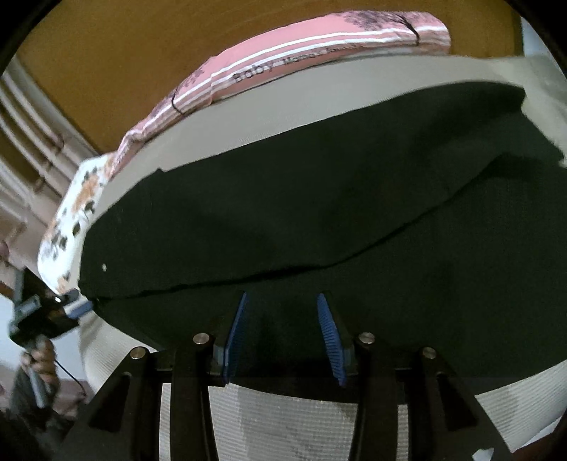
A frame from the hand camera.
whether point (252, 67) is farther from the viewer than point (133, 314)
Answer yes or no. Yes
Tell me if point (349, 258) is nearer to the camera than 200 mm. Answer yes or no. Yes
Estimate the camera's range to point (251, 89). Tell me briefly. 397 mm, roughly.
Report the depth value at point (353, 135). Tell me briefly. Somewhere near 183 mm.
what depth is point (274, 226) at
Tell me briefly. I'd say 172 mm.
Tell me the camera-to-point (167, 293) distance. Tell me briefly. Around 195 mm.
